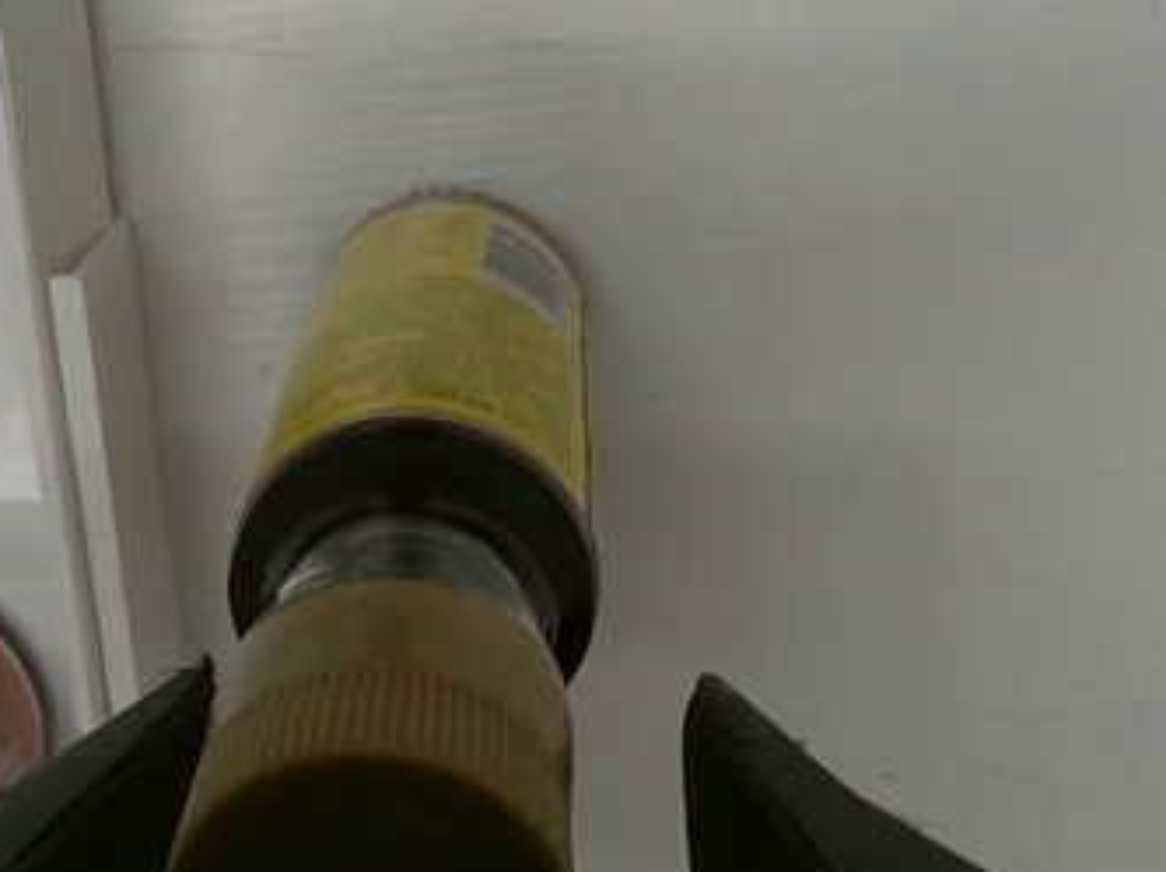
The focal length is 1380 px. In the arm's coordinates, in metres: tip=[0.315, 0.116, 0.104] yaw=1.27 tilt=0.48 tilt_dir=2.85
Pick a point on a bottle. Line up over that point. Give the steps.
Bottle: at (372, 856)
Where the gripper would land: (450, 705)
Error right in the image ≈ -0.002 m
Error up in the image ≈ 0.021 m (measured in the arm's xy plane; from this camera angle, the point appears below the landing spot)
Image right, in the arm's axes = (cos(yaw), sin(yaw)) = (cos(1.27), sin(1.27)) = (0.296, 0.955)
Image up, in the arm's axes = (-sin(yaw), cos(yaw)) = (-0.955, 0.296)
Move = error right × image right + error up × image up = -0.002 × (0.296, 0.955) + 0.021 × (-0.955, 0.296) = (-0.021, 0.004) m
New position = tip + move = (0.315, 0.116) + (-0.021, 0.004) = (0.294, 0.120) m
Distance to move = √((-0.021)² + 0.004²) = 0.021 m
Lined up already (within 0.02 m)? 0.021 ≥ 0.02, so no
